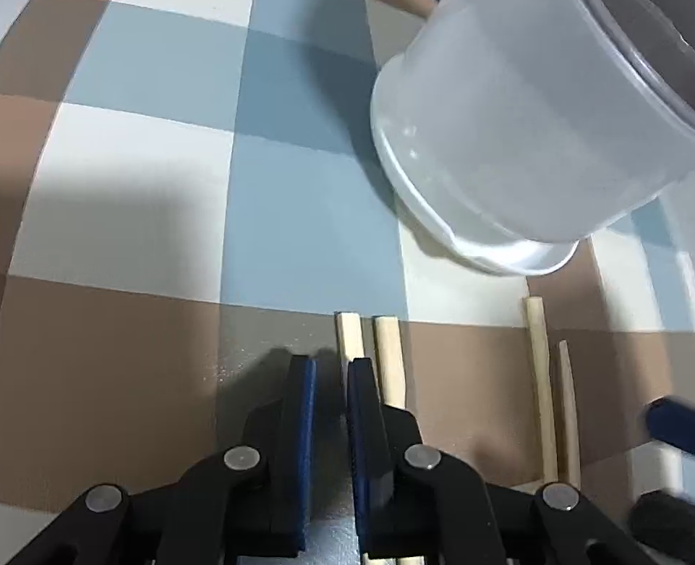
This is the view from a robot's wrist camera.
Point (585, 134) is at a depth of 9.6 cm.
Seen from the camera, point (397, 323) lies at a depth of 14.5 cm.
Point (416, 480) sits 7.5 cm from the camera.
